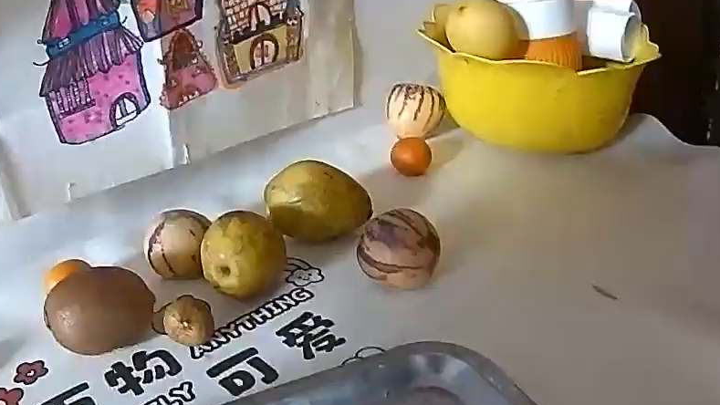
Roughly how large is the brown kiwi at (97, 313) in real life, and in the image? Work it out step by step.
Actual size ≈ 5.1 cm
Edges: (92, 355), (104, 266)
Size in the image = √((104 - 92)² + (355 - 266)²) = 90 px
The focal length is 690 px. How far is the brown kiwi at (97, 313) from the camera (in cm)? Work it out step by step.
Distance from the camera = focal length × actual size / size in the image = 690 × 5.1 / 90 = 39.1 cm
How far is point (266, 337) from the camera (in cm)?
39.8
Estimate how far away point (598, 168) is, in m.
0.552
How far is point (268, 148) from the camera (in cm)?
56.7
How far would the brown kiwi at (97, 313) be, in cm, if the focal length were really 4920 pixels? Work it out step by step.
Distance from the camera = focal length × actual size / size in the image = 4920 × 5.1 / 90 = 278.8 cm
